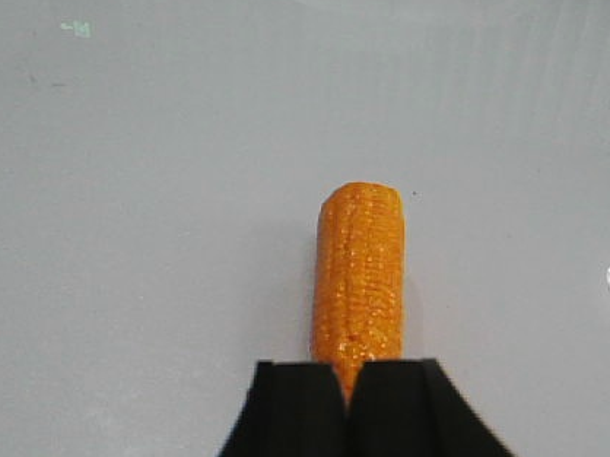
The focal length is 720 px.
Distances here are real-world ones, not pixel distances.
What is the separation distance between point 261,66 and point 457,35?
0.199 meters

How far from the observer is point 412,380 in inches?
4.23

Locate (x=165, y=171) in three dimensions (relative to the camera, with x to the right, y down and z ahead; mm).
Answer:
(-86, -35, 447)

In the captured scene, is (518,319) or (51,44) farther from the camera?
(51,44)

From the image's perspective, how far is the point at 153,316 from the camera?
343 millimetres

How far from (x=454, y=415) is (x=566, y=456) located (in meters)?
0.220

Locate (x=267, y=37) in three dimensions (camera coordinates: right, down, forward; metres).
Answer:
(-0.033, -0.169, 0.637)

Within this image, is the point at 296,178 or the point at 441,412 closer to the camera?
the point at 441,412

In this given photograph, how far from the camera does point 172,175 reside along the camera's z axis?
1.456ft

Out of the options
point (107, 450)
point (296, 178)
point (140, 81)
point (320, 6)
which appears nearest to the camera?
point (107, 450)

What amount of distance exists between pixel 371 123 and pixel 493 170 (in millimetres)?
96

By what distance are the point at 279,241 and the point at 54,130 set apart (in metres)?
0.187

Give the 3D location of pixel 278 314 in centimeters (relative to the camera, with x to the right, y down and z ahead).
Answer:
(-1.3, 4.1, 34.7)

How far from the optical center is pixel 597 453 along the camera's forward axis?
28.9 centimetres

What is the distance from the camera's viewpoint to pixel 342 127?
0.506 meters

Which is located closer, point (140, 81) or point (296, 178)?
point (296, 178)

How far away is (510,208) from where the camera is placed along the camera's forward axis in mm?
431

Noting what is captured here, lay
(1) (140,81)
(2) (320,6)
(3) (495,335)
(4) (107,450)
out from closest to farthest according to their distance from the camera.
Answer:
(4) (107,450)
(3) (495,335)
(1) (140,81)
(2) (320,6)

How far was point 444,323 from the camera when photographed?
0.346 meters

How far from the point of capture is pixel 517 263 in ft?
1.270

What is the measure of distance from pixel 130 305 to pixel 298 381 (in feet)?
0.836

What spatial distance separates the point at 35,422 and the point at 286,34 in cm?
44.0

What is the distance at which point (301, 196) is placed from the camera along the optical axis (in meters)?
0.431
